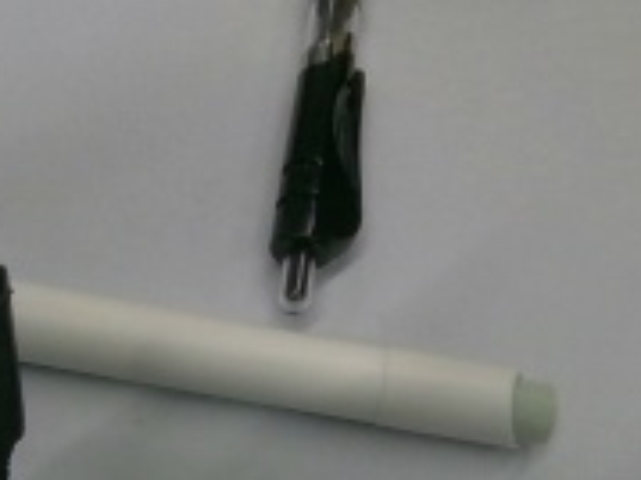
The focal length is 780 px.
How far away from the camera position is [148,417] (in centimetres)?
12.7

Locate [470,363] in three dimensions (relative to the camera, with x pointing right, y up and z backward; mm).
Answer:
(24, -20, -128)

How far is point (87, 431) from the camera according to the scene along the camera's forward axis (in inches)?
4.89

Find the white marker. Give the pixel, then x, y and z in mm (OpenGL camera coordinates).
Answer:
(91, 338), at (-37, -16, -123)

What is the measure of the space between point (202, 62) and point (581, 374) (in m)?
0.101

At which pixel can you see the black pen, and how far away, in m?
(327,91), 0.157 m

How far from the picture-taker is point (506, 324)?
146mm

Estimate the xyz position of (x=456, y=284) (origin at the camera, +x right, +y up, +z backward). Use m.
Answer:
(0.026, -0.009, -0.149)

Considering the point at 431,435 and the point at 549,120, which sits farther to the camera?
the point at 549,120

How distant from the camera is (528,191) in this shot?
16.4 cm

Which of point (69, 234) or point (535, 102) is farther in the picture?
point (535, 102)

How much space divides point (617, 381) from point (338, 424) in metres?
0.052

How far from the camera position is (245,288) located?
14.2 cm

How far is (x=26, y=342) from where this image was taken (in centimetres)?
12.3

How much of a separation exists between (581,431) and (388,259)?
4.6 centimetres

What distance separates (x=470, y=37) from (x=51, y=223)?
0.106 metres

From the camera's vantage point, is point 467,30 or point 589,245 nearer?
point 589,245

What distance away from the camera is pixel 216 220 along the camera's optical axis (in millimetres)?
150

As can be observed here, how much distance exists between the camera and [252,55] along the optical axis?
0.174 metres
